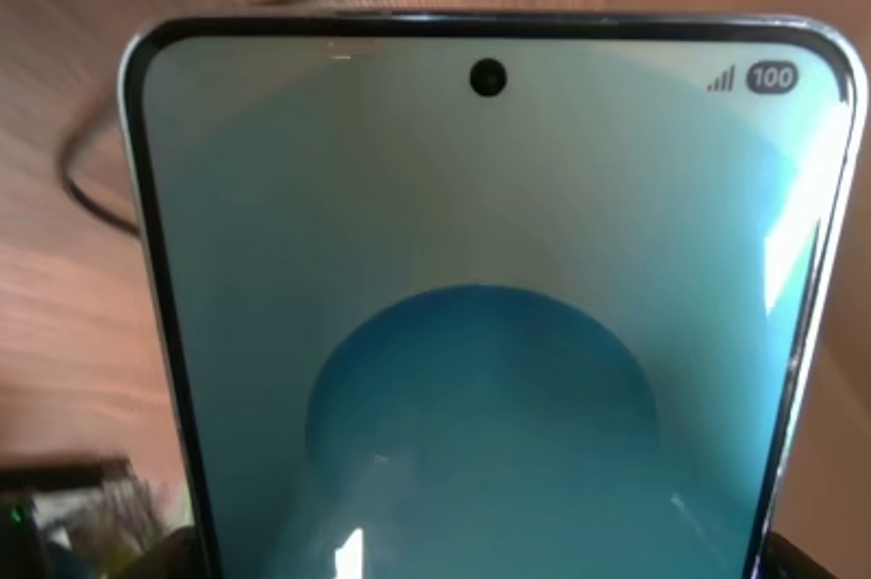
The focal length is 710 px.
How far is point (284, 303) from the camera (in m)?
0.076
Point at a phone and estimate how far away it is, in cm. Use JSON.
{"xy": [491, 210], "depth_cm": 7.1}
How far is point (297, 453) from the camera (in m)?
0.083
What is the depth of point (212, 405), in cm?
8.1
